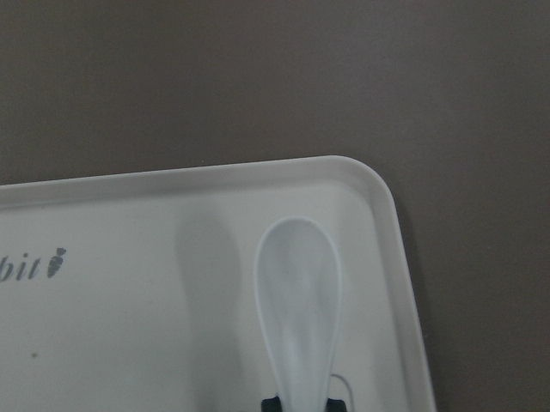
Q1. What's the camera depth reading for point <326, 15>, in m? Round it.
A1. about 0.29 metres

Q2. quick check: point <187, 282> or point <312, 383> closer to cam?
A2. point <312, 383>

Q3. dist point <326, 15> to point <412, 157>, in m? Round it.
A3. about 0.12 metres

Q4. Looking at this photo, what's the depth of point <412, 157>, in m? Round it.
A4. about 0.26 metres

Q5. How much farther from the viewer is point <110, 34> than point <265, 204>, in m? Round it.
A5. about 0.04 metres

Q6. What's the distance from my viewpoint to point <369, 16>, in m? Round it.
A6. about 0.29 metres

